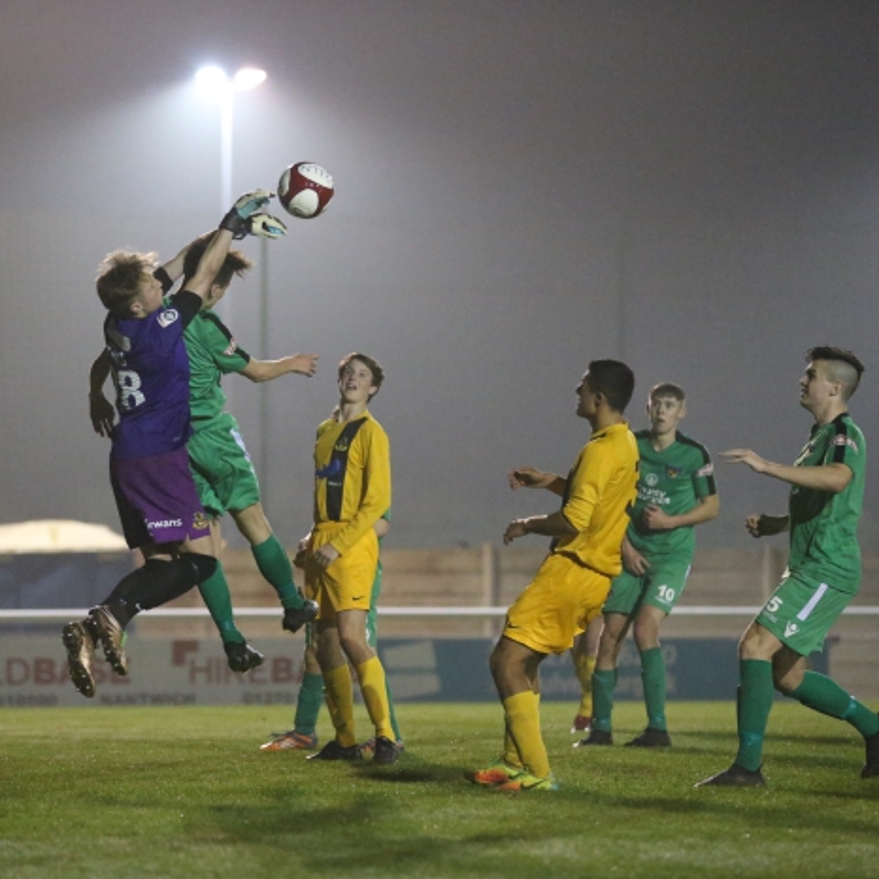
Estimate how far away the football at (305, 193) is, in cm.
1446.9
